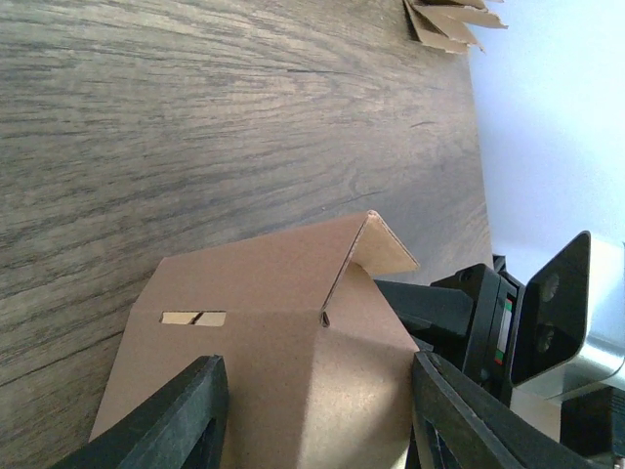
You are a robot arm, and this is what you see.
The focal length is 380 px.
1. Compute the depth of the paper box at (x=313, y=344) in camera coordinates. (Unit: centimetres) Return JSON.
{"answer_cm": 8.5}
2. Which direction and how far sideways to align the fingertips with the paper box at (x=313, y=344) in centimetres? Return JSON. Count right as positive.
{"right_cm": -0.1}
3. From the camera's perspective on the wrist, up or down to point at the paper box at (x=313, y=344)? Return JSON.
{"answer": "up"}
